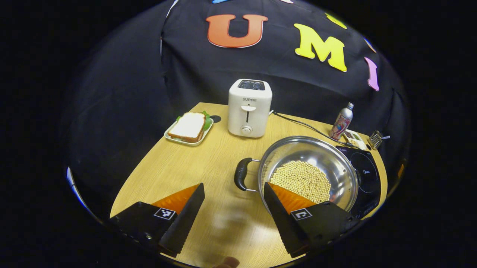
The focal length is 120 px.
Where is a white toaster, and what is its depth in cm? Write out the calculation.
Location: (249, 91)
Opposite edges: (228, 105), (269, 110)
Apparent size = sqrt((269 - 228)**2 + (110 - 105)**2) = 41 px
Real size ~ 11.2 cm
Depth = focal length * real size / apparent size = 120 * 11.2 / 41 = 32.8 cm
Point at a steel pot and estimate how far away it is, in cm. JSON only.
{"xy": [299, 148], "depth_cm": 29.1}
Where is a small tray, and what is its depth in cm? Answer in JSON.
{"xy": [166, 136], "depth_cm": 32.0}
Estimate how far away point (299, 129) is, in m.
0.43
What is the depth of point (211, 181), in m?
0.24
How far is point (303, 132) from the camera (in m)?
0.42
